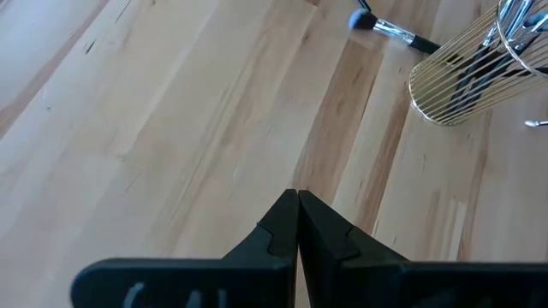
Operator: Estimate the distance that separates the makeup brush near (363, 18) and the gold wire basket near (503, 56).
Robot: around 5.3 inches
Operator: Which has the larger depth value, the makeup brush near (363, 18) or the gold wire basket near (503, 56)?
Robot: the makeup brush
